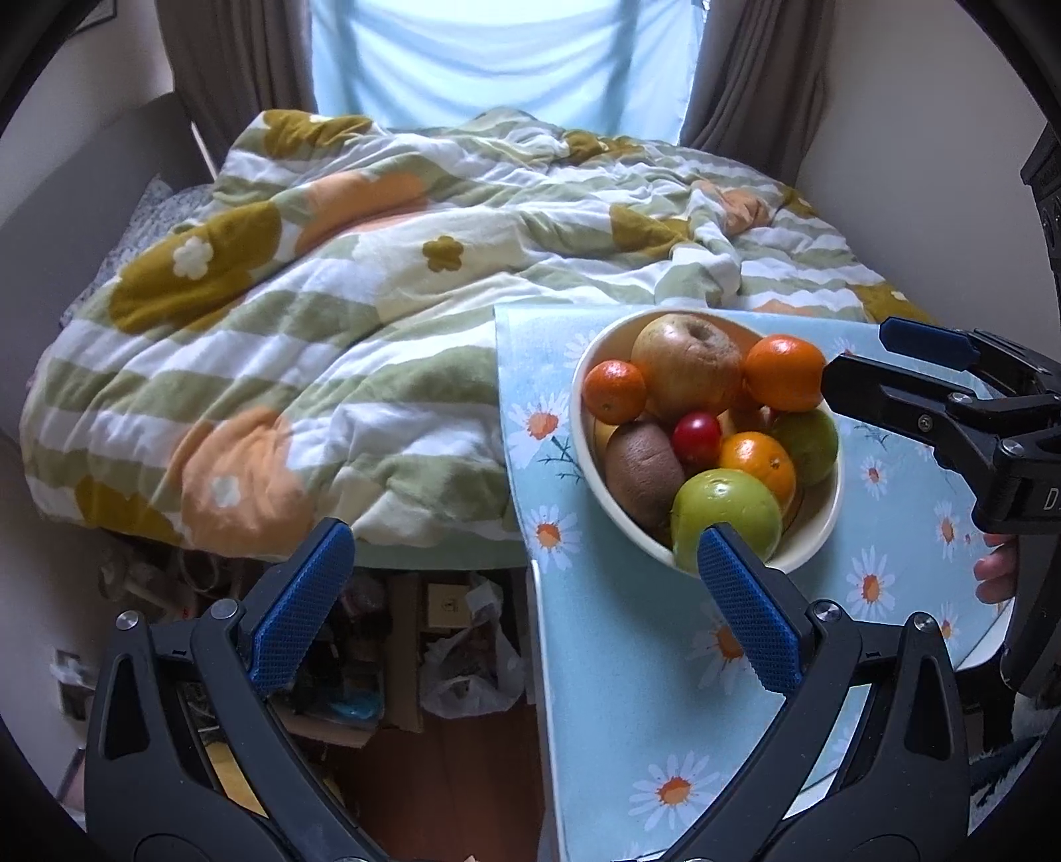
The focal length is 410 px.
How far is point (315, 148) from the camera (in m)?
0.644
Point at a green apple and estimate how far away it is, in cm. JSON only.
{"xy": [735, 498], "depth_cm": 15.6}
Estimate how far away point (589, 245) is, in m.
0.670
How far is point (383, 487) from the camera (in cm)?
42.1
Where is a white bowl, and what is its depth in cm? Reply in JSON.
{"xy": [812, 525], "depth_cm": 20.6}
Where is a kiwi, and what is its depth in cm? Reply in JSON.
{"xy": [642, 468], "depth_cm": 20.2}
